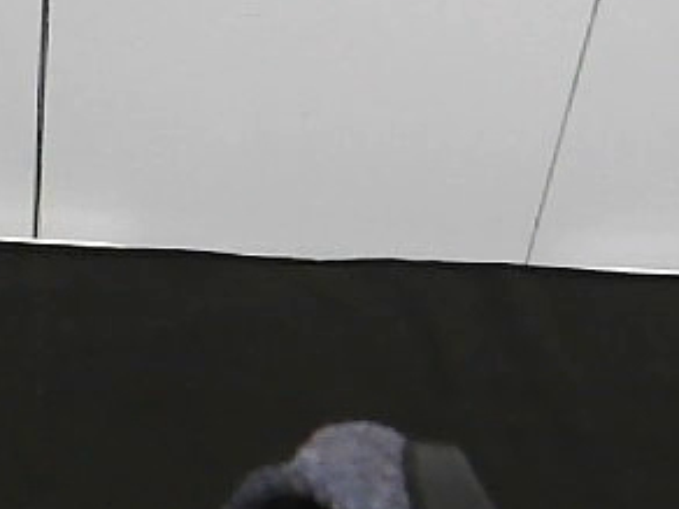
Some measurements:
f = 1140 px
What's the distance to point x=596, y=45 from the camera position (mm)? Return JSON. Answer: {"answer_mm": 890}
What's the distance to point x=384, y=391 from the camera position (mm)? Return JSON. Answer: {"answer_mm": 758}
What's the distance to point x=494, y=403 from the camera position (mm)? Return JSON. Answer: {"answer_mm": 766}
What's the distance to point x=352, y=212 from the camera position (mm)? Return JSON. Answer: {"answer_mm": 926}
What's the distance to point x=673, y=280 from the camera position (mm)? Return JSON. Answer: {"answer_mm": 967}
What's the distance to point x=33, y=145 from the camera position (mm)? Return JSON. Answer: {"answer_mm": 852}
